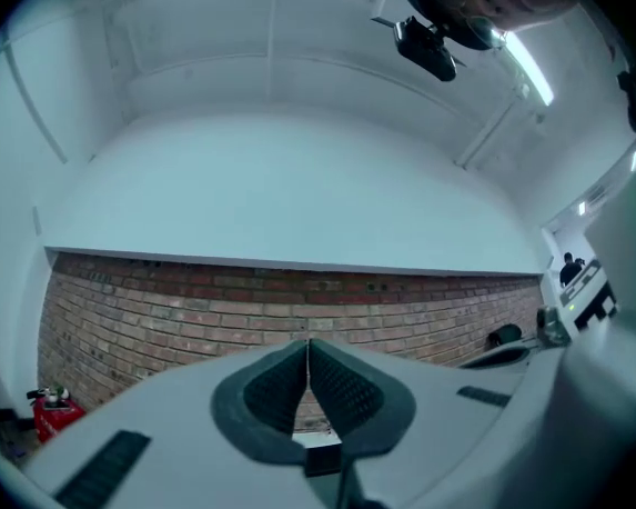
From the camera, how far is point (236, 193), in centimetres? About 69.7 centimetres.
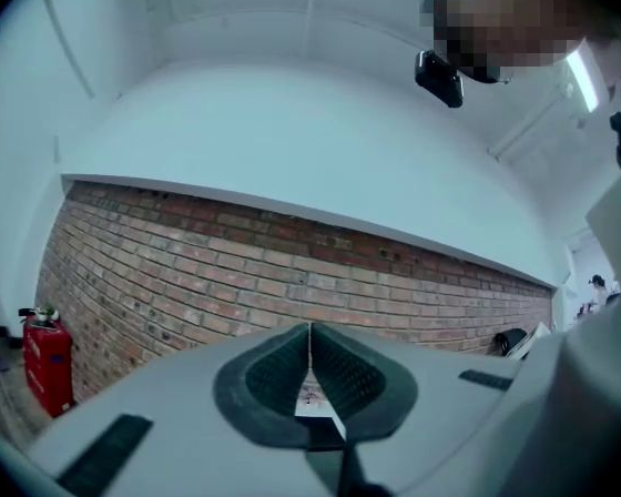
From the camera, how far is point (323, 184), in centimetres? About 58.9 centimetres.
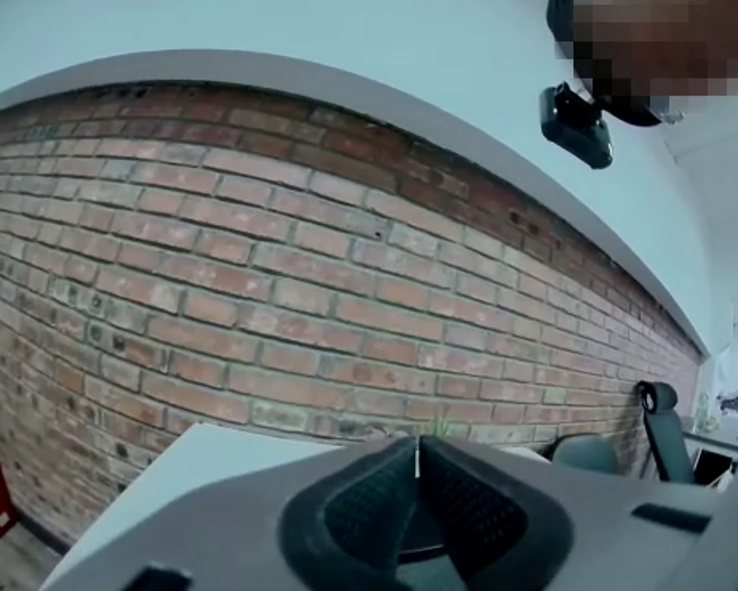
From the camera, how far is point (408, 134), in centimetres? About 51.4 centimetres.
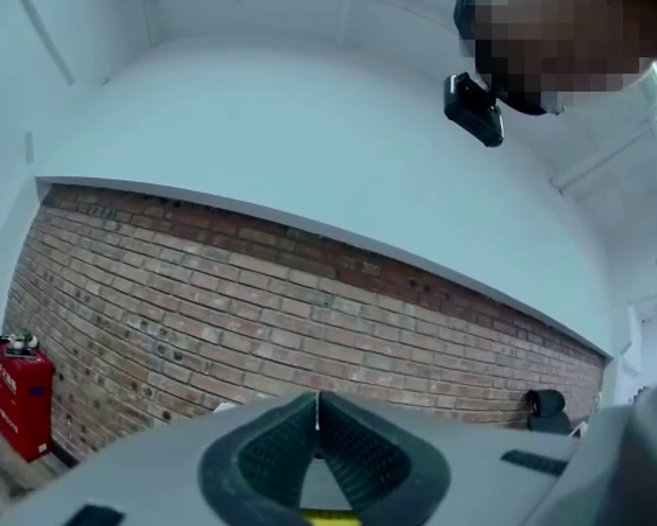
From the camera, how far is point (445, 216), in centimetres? About 80.5 centimetres.
